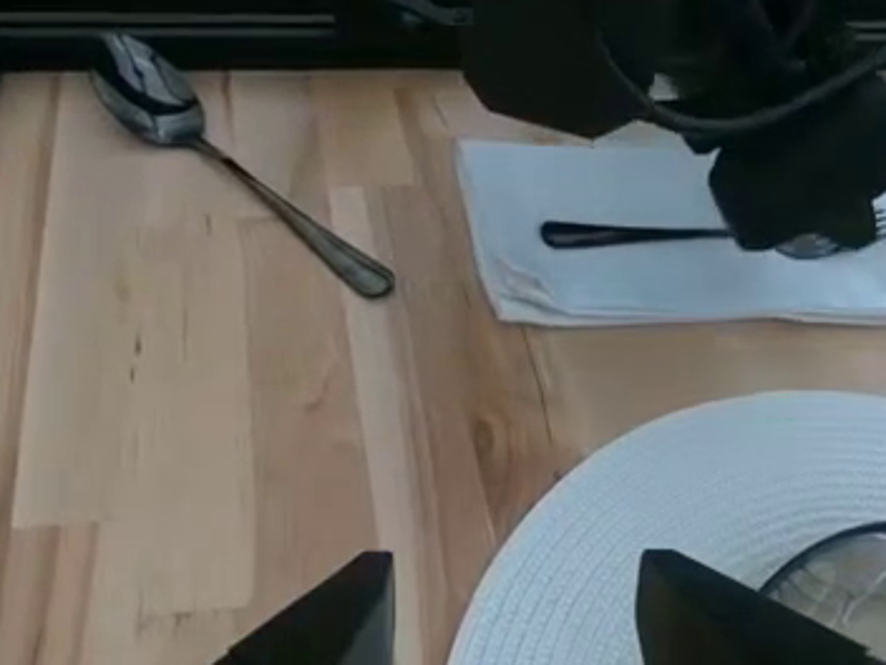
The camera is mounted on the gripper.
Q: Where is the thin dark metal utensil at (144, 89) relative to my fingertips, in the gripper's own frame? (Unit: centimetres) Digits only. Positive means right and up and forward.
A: (-15.8, 7.8, 34.4)
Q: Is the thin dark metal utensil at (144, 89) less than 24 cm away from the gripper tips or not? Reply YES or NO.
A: NO
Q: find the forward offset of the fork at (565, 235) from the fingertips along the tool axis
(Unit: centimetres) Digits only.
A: 30.9
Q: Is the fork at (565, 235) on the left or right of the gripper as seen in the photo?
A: right
